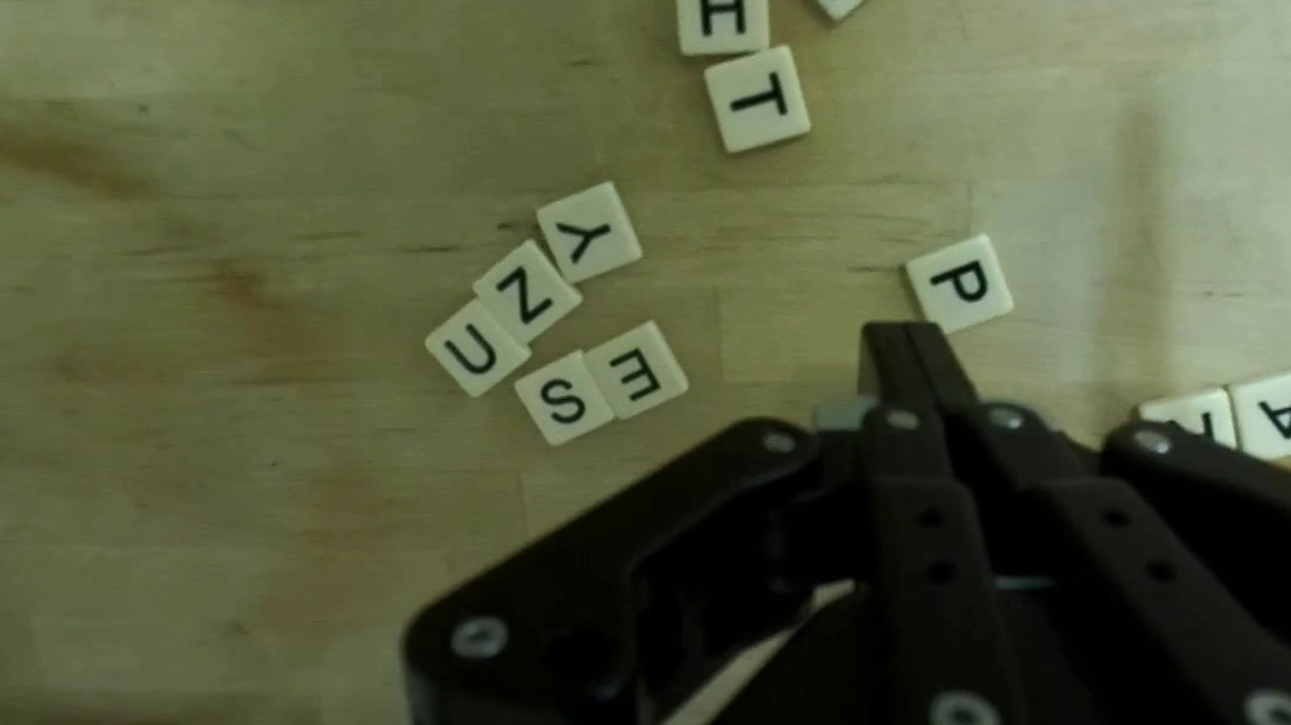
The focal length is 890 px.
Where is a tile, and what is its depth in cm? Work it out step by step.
Position in the image: (754, 82)
Edges: (745, 57), (770, 143)
Apparent size = sqrt((770 - 745)**2 + (143 - 57)**2) = 90 px
Physical size ~ 1.8 cm
Distance = focal length * physical size / apparent size = 890 * 1.8 / 90 = 17.8 cm
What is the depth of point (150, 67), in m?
0.202
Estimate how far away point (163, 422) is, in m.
0.227
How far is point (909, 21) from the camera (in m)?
0.184
